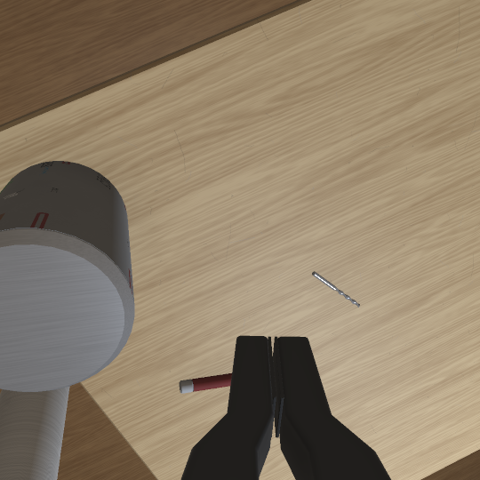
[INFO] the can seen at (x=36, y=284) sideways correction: 8 centimeters to the left
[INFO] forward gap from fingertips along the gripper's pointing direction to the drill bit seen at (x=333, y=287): 17 centimeters
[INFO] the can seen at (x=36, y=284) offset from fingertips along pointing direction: 4 centimeters
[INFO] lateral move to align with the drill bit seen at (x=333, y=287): 7 centimeters to the right
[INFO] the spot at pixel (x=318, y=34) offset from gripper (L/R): 4 centimeters to the right
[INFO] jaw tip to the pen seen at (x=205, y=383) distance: 23 centimeters
